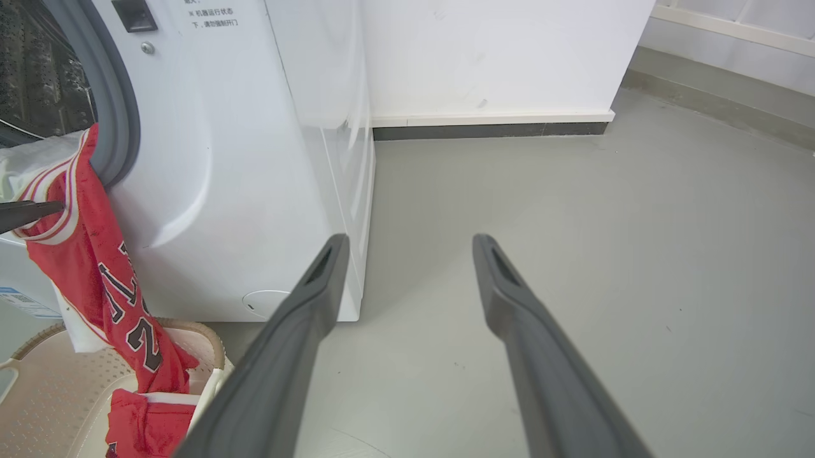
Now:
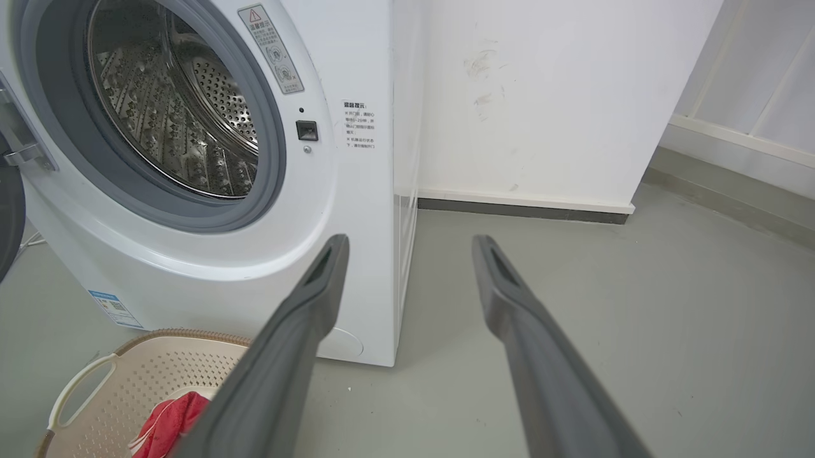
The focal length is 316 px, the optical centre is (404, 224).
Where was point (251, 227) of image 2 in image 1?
[126, 181]
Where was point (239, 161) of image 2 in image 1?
hidden
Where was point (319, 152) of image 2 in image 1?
[165, 49]
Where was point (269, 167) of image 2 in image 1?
[106, 86]
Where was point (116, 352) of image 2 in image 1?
[14, 357]
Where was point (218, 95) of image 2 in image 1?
hidden
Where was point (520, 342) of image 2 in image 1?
on the gripper
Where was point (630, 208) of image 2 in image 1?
[610, 115]
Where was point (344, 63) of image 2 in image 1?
out of view
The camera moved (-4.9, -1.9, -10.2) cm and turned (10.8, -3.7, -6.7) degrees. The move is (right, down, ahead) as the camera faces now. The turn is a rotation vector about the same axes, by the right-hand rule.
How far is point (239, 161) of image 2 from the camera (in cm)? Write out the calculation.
In image 1: hidden, so can't triangulate
Depth by eye ≈ 76.6 cm
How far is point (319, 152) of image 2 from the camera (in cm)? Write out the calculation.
In image 1: (165, 49)
Lens distortion: small
Corrected for the turn = (165, 49) rotated by (-10.8, 3.7, 6.7) degrees = (229, 104)
Shift in x = 229 - 319 = -90 px
Pixels from centre = 229 - 404 = -175 px
Depth = (focal length * move right - pixels from centre * move ahead) / shift = (316 * (-4.9) - (-175) * (-10.2)) / (-90) = (-1548.4 - 1785) / (-90) = -3333.4 / (-90) = 37.0 cm
